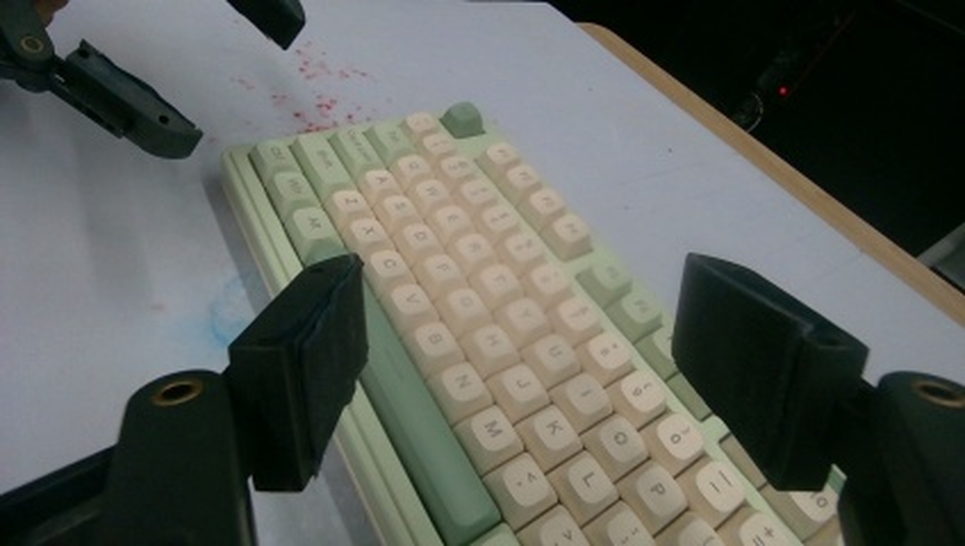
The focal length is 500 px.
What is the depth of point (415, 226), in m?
0.211
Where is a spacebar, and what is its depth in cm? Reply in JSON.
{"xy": [456, 501], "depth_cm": 14.2}
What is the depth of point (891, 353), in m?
0.289
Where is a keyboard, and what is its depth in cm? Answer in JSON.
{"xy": [531, 433], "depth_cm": 16.3}
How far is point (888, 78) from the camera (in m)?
1.395
